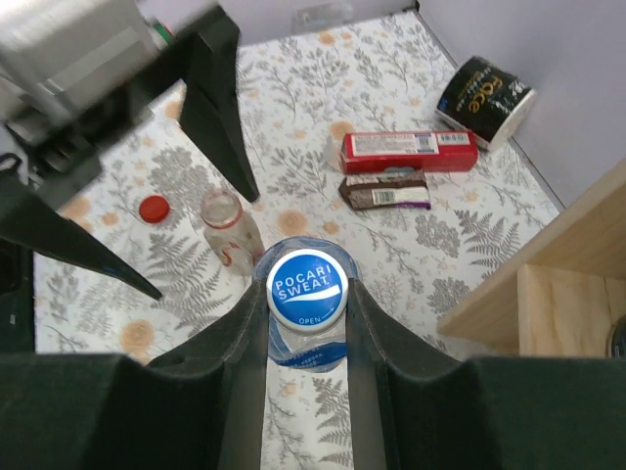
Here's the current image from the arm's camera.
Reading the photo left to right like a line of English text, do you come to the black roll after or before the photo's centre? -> After.
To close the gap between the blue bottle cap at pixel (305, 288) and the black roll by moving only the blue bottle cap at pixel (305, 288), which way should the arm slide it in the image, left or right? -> Right.
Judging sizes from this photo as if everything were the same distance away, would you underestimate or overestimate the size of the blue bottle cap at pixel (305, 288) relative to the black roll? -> Overestimate.
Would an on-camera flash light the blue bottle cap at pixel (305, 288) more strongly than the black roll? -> Yes.
